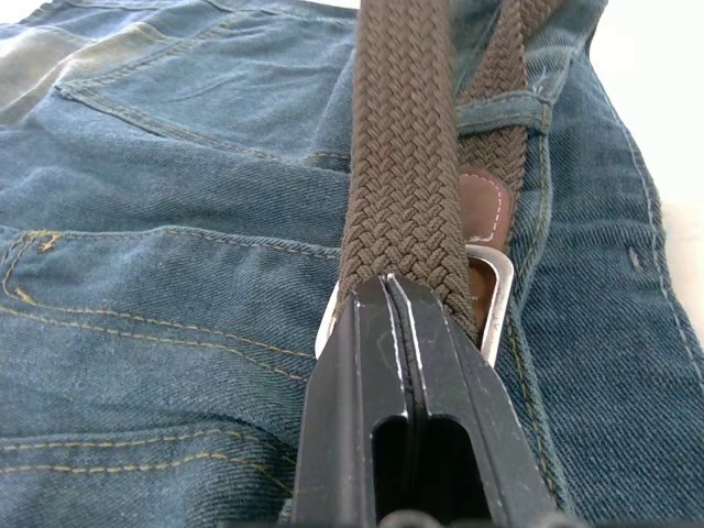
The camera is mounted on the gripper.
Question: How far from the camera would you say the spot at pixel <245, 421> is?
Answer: 9.6 centimeters.

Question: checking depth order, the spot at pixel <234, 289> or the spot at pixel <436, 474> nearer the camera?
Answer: Going with the spot at pixel <436, 474>.

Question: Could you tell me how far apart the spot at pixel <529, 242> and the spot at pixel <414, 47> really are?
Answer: They're about 6.7 centimeters apart.

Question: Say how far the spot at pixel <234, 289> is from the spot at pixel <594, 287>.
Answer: They're about 9.8 centimeters apart.

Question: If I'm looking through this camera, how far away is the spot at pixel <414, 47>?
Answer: About 12.9 centimeters from the camera.

